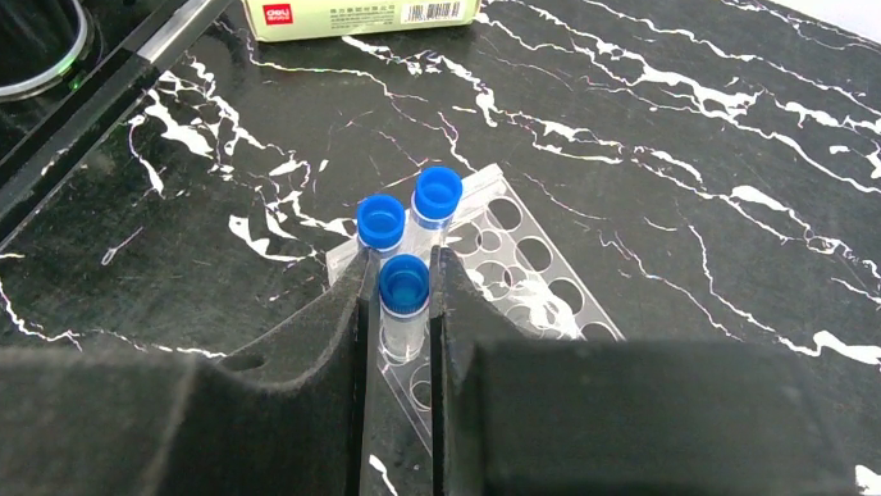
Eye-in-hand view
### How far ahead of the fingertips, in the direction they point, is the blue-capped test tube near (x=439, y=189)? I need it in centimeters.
1.3 cm.

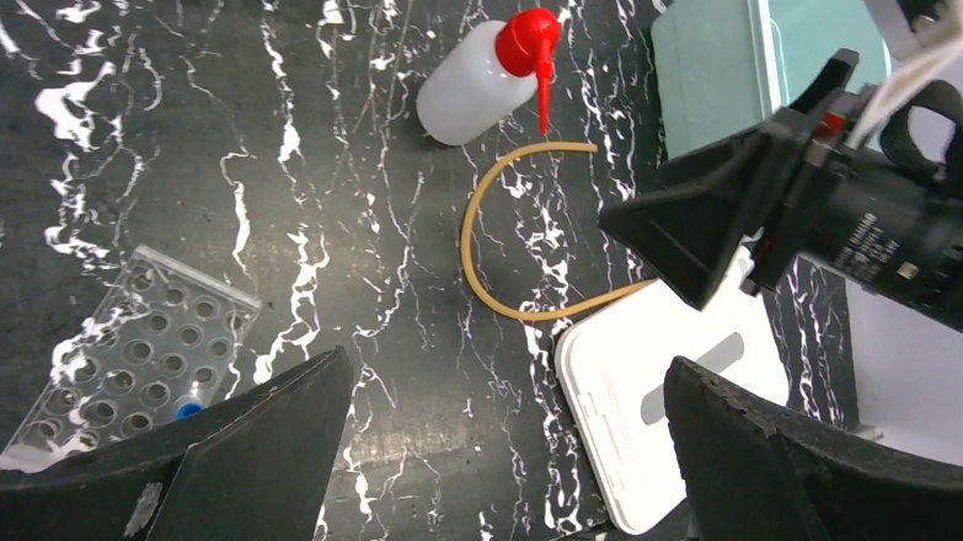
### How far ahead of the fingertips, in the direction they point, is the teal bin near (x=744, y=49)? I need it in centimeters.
38.5 cm.

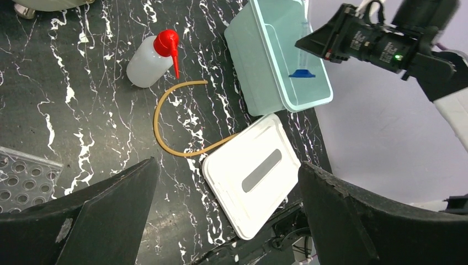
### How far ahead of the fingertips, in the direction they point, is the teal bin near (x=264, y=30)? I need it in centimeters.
42.0 cm.

